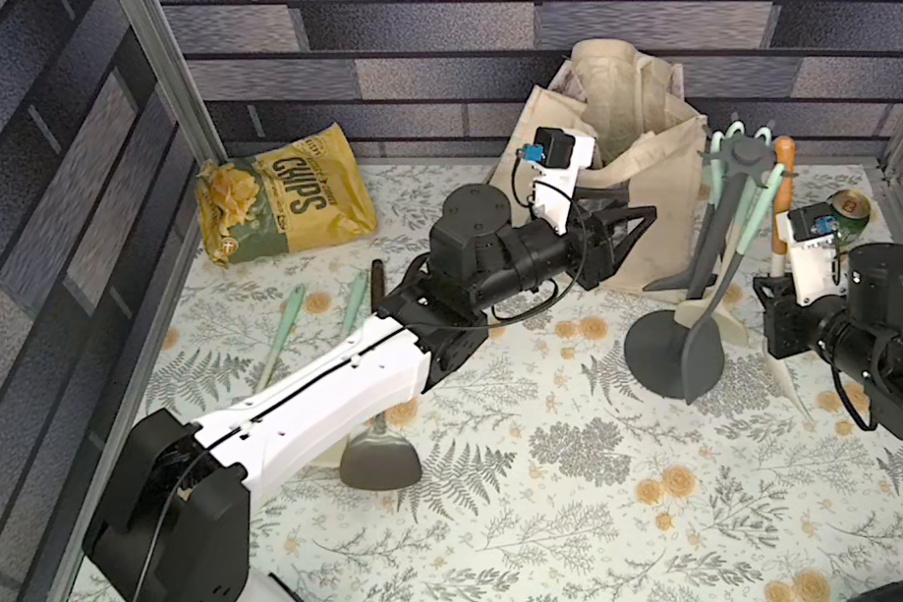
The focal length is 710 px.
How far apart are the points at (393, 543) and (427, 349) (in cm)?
39.2
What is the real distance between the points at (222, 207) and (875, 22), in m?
1.015
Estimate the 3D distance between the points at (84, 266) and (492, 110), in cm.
63.3
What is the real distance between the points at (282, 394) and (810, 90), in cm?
98.8
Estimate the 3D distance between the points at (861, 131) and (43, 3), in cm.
122.1
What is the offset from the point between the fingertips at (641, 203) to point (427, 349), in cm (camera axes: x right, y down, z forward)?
-19.6, 12.2, -14.2
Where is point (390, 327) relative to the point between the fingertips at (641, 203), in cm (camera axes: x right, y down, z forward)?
-22.7, 10.6, -13.5
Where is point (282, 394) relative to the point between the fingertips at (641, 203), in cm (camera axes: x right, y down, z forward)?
-29.0, 14.2, -21.3
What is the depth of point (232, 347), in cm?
101.0
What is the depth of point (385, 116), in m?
1.200
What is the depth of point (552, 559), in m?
0.830
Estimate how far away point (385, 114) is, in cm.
119.4
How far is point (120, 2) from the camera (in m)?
0.991
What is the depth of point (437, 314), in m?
0.608
